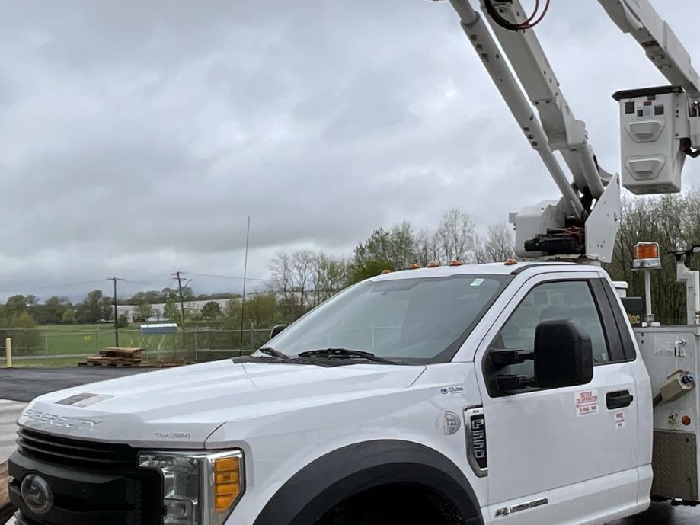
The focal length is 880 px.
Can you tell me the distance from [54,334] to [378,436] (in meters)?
43.9

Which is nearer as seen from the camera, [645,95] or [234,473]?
[234,473]

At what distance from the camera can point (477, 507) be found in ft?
12.4

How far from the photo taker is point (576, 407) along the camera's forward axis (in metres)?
4.35

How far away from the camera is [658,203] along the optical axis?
40500 mm

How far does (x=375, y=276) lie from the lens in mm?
5507

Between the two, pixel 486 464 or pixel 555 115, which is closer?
pixel 486 464

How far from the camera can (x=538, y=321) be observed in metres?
4.47

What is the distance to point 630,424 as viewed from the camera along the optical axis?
4.66m

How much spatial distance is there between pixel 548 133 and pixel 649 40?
1.14 m

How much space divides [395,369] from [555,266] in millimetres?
1333

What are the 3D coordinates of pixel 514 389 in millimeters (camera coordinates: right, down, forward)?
(772, 597, 4049)

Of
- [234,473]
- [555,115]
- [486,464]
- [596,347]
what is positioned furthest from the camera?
[555,115]

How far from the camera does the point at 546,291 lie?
465cm

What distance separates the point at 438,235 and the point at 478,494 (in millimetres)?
35459

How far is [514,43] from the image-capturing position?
6.41m

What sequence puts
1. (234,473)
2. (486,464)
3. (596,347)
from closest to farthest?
(234,473) → (486,464) → (596,347)

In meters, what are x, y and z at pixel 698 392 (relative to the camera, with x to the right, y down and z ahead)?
(2.01, 0.75, 4.82)

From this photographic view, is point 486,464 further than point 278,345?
No

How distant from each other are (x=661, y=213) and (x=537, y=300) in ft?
124

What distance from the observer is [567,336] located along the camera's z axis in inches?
147

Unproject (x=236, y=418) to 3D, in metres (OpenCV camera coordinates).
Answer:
(-0.40, 0.56, 3.26)

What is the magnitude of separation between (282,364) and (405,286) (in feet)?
2.96
